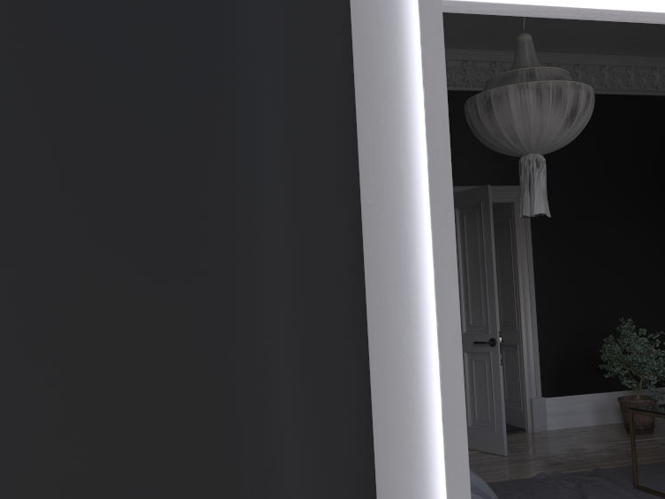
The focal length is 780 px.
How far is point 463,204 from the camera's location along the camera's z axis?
7.21m

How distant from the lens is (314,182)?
1.17 metres

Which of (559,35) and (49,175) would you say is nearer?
(49,175)

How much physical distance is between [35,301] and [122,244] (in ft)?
0.45

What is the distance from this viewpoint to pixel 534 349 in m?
7.99

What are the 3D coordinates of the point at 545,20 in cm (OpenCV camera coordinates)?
(197, -211, 726)

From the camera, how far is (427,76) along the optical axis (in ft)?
2.99

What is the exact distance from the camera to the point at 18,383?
1.04 meters

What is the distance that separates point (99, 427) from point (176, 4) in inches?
23.8

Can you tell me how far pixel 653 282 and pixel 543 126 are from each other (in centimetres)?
461

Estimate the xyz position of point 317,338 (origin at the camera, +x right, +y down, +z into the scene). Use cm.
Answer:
(-2, 13, 115)

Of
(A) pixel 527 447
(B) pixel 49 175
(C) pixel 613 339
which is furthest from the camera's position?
(C) pixel 613 339

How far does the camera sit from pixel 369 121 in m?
1.13

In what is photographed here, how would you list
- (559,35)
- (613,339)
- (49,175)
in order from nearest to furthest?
1. (49,175)
2. (559,35)
3. (613,339)

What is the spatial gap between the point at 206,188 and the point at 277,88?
184mm

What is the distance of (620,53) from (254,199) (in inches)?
320

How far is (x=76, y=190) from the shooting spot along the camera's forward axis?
108 cm

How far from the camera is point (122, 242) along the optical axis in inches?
42.9

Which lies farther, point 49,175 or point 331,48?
point 331,48

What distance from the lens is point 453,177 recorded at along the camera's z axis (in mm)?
7958

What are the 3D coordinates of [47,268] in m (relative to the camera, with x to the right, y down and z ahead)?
(-0.38, 0.03, 1.06)

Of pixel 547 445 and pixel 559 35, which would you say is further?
pixel 559 35

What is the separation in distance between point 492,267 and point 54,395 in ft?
20.0
